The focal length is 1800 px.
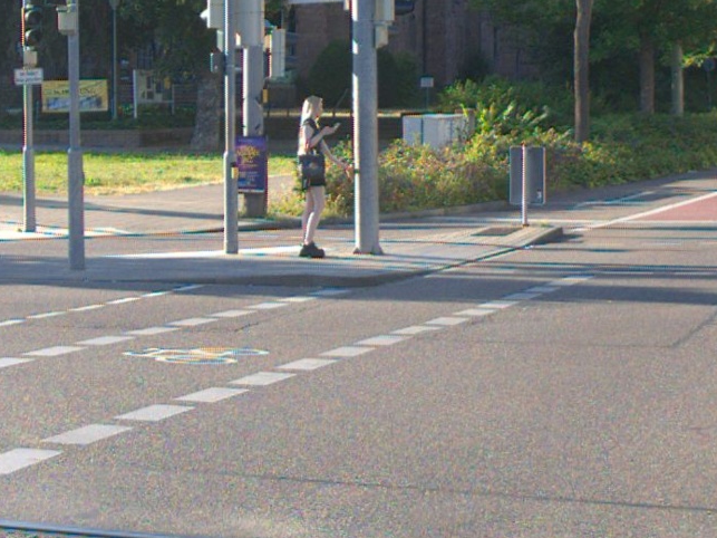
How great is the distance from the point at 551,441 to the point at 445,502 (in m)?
1.40

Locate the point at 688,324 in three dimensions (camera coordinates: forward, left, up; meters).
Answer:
(13.43, -2.44, -0.38)

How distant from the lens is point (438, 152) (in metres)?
35.7

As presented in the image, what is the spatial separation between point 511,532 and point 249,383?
382cm

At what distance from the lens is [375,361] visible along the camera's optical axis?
11.4 meters

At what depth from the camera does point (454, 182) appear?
105 feet

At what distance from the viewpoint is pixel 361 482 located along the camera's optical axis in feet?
25.0

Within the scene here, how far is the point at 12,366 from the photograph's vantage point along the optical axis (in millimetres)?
11276

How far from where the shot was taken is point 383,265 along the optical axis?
63.8 feet

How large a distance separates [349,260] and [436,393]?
1005 cm

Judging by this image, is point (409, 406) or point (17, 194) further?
point (17, 194)

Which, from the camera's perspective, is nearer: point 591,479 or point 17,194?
point 591,479

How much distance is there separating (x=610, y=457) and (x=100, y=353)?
4617 mm

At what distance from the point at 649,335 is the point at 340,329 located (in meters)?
2.25

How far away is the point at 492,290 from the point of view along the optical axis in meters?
16.5

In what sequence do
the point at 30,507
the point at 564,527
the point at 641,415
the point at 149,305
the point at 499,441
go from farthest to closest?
the point at 149,305 > the point at 641,415 > the point at 499,441 > the point at 30,507 > the point at 564,527

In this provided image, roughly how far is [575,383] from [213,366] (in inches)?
90.3

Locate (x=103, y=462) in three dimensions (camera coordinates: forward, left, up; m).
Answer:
(8.08, 1.14, -0.81)

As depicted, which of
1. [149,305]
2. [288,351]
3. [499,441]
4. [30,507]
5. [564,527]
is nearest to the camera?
[564,527]

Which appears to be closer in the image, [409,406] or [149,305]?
[409,406]

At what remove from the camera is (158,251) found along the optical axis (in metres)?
22.1

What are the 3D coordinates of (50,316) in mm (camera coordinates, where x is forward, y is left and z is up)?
(14407, 2454, -361)

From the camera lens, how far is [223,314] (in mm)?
14446
